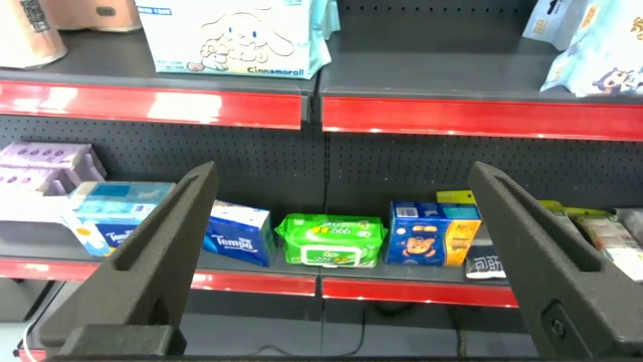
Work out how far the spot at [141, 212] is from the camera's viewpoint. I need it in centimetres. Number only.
59

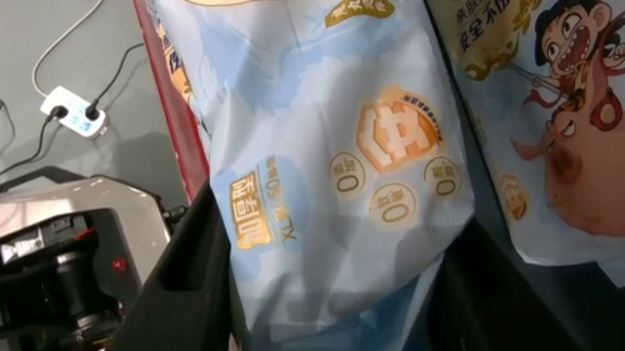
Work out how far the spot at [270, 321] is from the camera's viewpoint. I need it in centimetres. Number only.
8

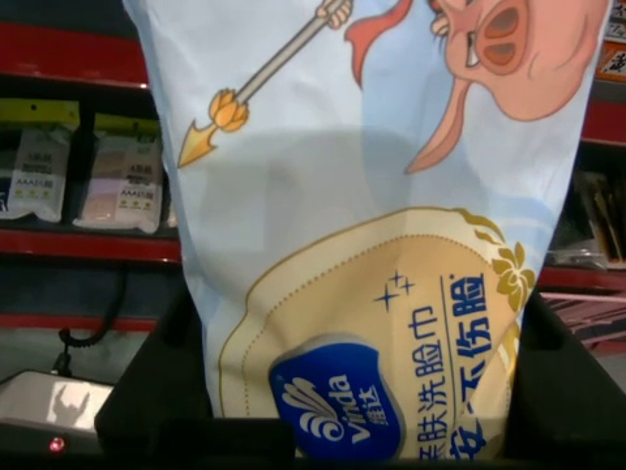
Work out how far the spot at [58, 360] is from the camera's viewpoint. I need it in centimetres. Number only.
105

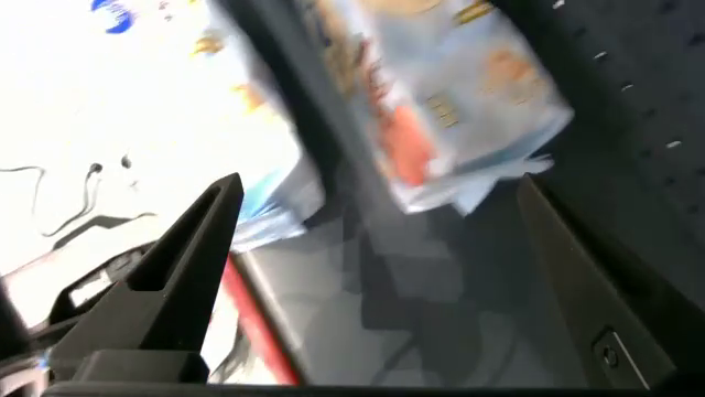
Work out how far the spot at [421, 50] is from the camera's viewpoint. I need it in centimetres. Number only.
17

